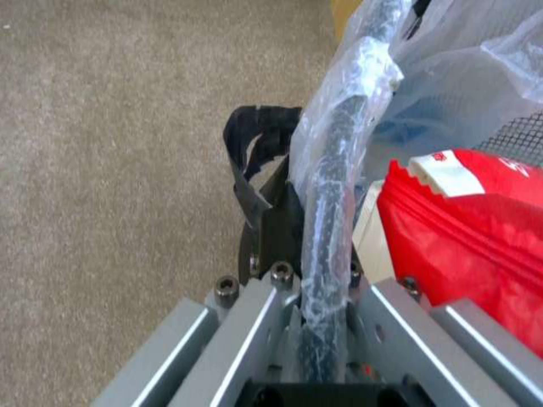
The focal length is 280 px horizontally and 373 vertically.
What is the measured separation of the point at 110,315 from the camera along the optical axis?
0.36 m

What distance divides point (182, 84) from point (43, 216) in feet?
0.85

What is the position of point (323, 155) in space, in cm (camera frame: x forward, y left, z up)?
(10.5, -2.1, 1.4)

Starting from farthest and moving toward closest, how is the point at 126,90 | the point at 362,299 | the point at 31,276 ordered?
the point at 126,90 → the point at 31,276 → the point at 362,299

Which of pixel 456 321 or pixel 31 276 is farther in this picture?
pixel 31 276

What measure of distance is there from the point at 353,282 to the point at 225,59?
0.49 metres

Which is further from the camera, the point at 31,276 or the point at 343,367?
the point at 31,276

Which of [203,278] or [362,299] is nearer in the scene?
[362,299]

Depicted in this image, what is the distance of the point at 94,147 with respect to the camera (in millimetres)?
422

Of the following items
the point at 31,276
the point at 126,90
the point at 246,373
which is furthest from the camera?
the point at 126,90

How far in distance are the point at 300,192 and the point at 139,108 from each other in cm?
41.5

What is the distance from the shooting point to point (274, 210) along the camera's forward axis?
13.2 centimetres

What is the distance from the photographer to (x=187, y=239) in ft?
1.36

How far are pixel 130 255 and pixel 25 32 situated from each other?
35.1 centimetres

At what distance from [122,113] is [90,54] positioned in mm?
106

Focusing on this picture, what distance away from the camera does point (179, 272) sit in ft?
1.30

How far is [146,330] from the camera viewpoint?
36.7cm

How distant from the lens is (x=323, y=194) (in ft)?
0.33

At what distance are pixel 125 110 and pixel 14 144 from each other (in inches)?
6.13

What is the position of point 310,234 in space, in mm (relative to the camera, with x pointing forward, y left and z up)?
(97, -14, -8)

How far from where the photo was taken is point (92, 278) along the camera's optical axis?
372 millimetres

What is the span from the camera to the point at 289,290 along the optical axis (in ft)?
0.33

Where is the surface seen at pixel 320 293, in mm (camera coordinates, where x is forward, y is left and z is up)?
(92, -17, -22)
